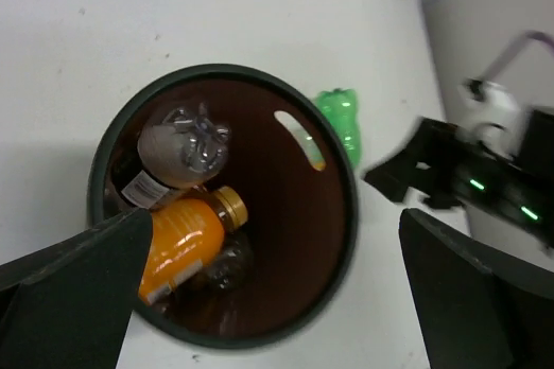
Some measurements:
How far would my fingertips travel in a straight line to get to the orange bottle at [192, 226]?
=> roughly 21.3 cm
